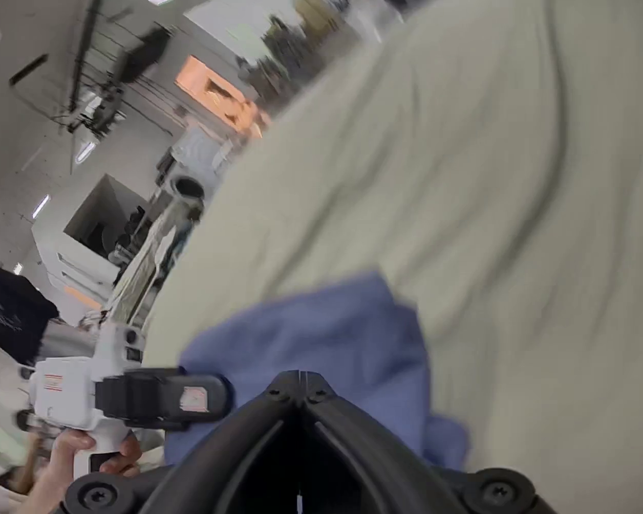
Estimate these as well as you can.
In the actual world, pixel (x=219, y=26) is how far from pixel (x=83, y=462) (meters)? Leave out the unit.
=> 8.38
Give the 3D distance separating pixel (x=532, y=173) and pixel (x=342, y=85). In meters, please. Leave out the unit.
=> 0.63
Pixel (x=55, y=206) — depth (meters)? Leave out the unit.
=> 4.99
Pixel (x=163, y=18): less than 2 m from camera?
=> no
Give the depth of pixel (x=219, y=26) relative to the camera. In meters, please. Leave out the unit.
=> 5.53
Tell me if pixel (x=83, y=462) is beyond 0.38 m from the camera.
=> no
